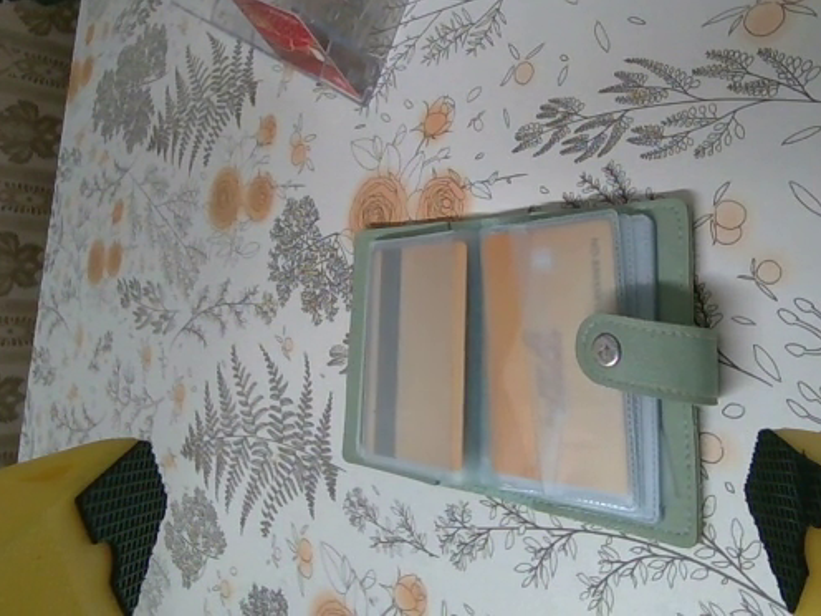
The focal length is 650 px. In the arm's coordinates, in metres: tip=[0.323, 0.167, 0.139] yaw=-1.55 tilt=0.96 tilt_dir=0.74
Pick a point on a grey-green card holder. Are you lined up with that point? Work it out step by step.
Grey-green card holder: at (666, 355)
Going straight down, the gripper lands at: (754, 411)
Gap right in the image ≈ -0.015 m
Gap up in the image ≈ 0.016 m
Image right, in the arm's axes = (cos(yaw), sin(yaw)) = (cos(-1.55), sin(-1.55)) = (0.021, -1.000)
Image up, in the arm's axes = (-sin(yaw), cos(yaw)) = (1.000, 0.021)
Move = gap right × image right + gap up × image up = -0.015 × (0.021, -1.000) + 0.016 × (1.000, 0.021) = (0.016, 0.015) m
Target = tip + move = (0.323, 0.167) + (0.016, 0.015) = (0.339, 0.182) m
Distance to move = √(0.016² + 0.015²) = 0.022 m
Lined up (within 0.02 m)? 0.022 ≥ 0.02, so no
